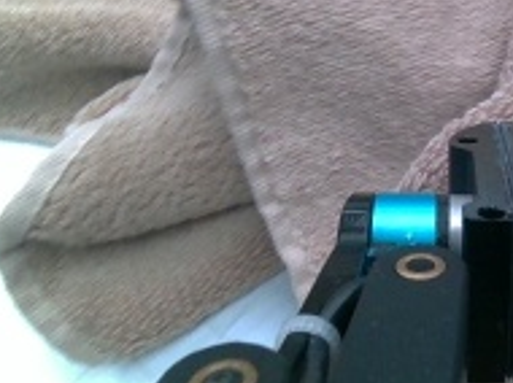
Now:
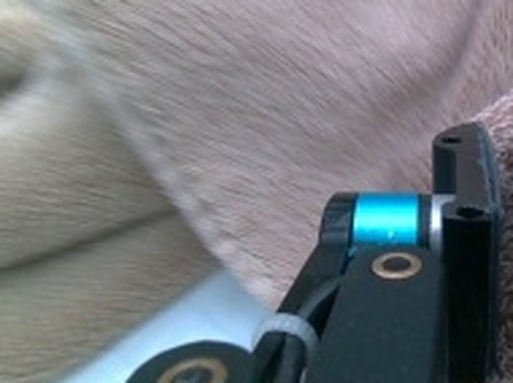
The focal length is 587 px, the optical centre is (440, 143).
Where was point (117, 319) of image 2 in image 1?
[217, 294]
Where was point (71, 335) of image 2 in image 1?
[175, 307]
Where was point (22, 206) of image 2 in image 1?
[145, 183]
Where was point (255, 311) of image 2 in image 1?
hidden
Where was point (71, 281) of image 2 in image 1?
[173, 258]
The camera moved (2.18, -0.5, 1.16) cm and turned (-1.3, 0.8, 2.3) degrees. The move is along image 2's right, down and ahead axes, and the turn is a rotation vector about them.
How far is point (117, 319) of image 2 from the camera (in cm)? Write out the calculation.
Match in image 1: (217, 294)
Lens distortion: small
Corrected for the turn = (217, 294) rotated by (1.3, -0.8, -2.3) degrees = (215, 290)
Disparity in x = 215 - 117 = 98 px
Pixels from centre = 215 - 440 = -225 px
Depth = (focal length · move right - pixels from centre · move ahead) / disparity = (587 · 2.18 - (-225) · 1.16) / 98 = (1279.66 - (-261)) / 98 = 1540.66 / 98 = 15.7 cm
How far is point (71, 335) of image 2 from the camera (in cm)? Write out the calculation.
Match in image 1: (175, 307)
Lens distortion: small
Corrected for the turn = (175, 307) rotated by (1.3, -0.8, -2.3) degrees = (173, 304)
Disparity in x = 173 - 71 = 102 px
Pixels from centre = 173 - 440 = -267 px
Depth = (focal length · move right - pixels from centre · move ahead) / disparity = (587 · 2.18 - (-267) · 1.16) / 102 = (1279.66 - (-309.72)) / 102 = 1589.38 / 102 = 15.6 cm
